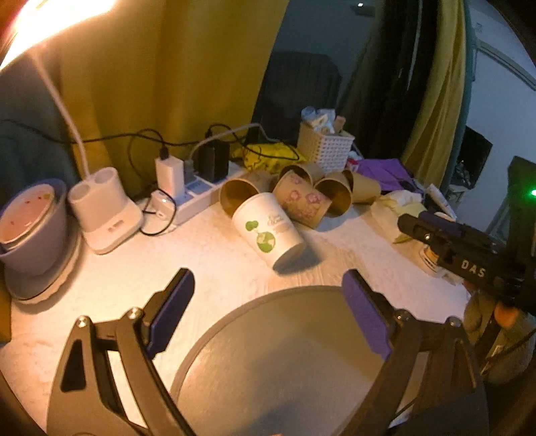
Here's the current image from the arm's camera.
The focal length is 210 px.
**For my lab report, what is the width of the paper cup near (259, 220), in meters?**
0.058 m

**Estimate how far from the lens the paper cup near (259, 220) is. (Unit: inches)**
9.7 in

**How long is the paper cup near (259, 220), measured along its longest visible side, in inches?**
3.7 in

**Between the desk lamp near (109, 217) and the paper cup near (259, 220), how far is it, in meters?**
0.229 m

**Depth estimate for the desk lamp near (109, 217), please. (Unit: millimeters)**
244 mm

